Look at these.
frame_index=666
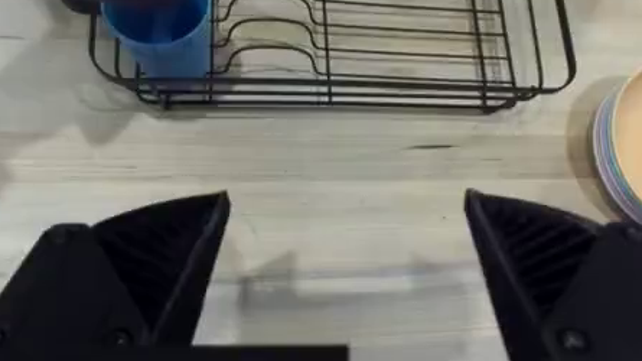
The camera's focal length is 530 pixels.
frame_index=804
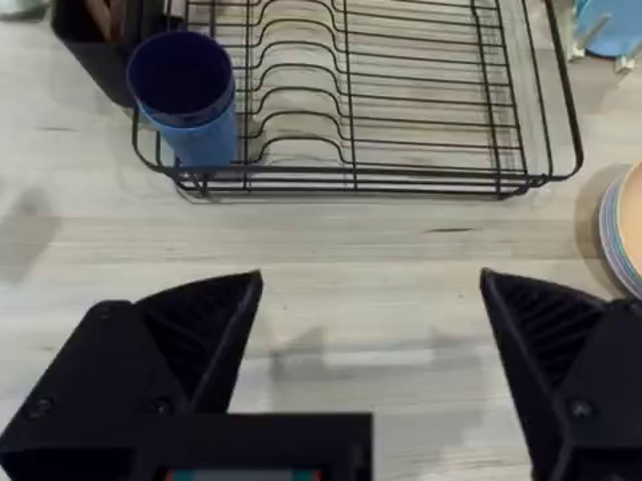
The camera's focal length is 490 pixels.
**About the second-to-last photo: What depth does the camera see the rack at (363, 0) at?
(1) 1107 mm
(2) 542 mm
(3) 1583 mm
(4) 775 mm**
2

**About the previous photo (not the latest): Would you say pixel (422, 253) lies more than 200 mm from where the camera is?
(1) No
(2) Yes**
2

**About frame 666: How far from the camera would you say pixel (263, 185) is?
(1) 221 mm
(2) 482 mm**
2

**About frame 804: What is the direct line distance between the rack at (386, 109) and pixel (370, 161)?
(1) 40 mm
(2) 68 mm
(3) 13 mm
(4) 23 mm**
2

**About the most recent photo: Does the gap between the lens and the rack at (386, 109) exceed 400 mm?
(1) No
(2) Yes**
2

